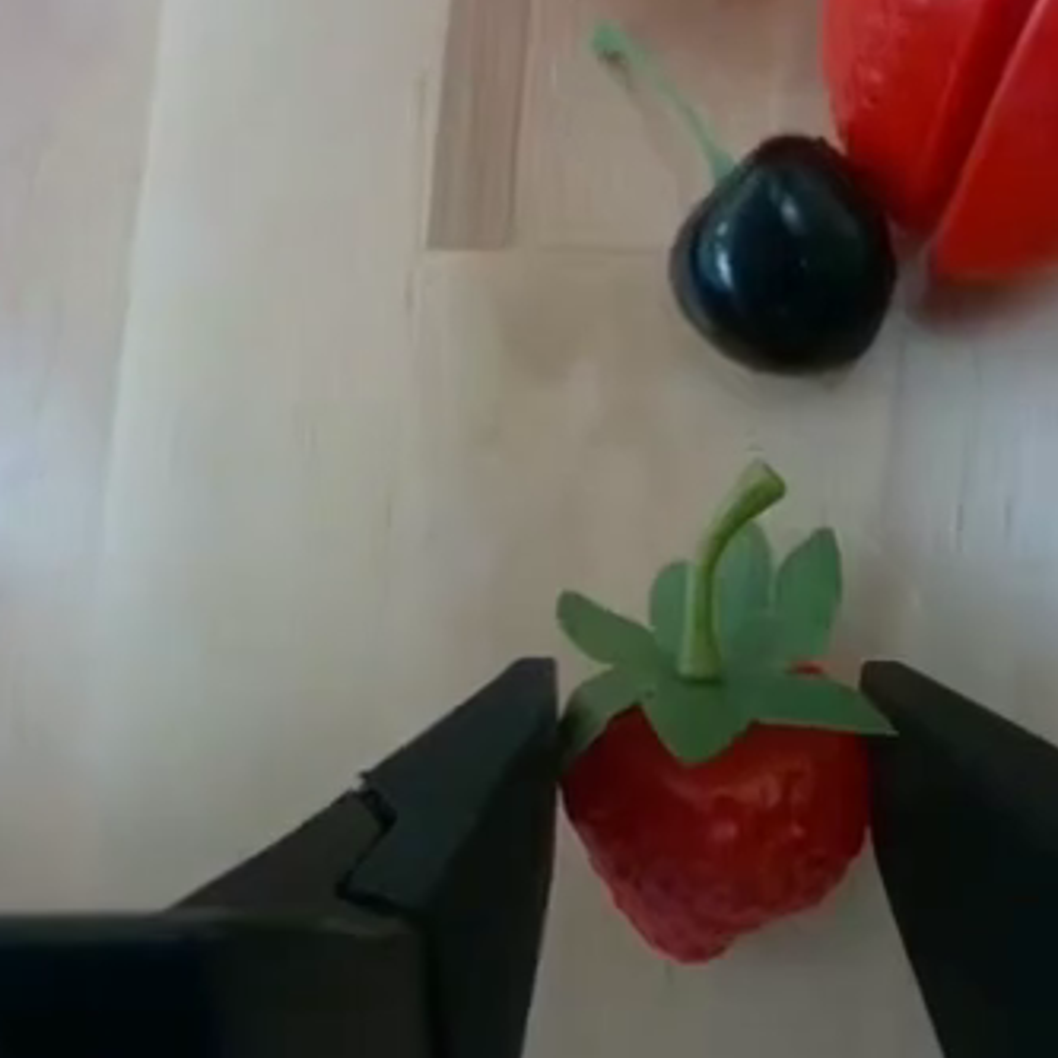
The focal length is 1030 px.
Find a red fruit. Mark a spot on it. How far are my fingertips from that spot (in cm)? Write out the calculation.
Where the fingertips would meet: at (711, 705), depth: about 11.0 cm
Red fruit: at (722, 837), depth: about 9.0 cm
Forward = object depth - fingertip depth = 9.0 - 11.0 = -2.0 cm
Right of the fingertips: about -0.1 cm
Down from the fingertips: about 0.8 cm
Straight-line distance = sqrt(forward^2 + right^2 + down^2) = sqrt((-2.0)^2 + (-0.1)^2 + 0.8^2) = 2.2 cm
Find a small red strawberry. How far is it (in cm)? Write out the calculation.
Pixel: (716, 770)
Edges: (651, 584), (818, 899)
Apparent span = sqrt((818 - 651)^2 + (899 - 584)^2) = 357 px
Actual span: about 3.4 cm
Distance = focal length * actual span / apparent span = 1030 * 3.4 / 357 = 9.8 cm
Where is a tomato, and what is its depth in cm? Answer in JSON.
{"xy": [1046, 68], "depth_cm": 8.7}
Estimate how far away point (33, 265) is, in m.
0.147
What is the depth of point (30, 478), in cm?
14.4
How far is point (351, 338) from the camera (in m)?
0.136
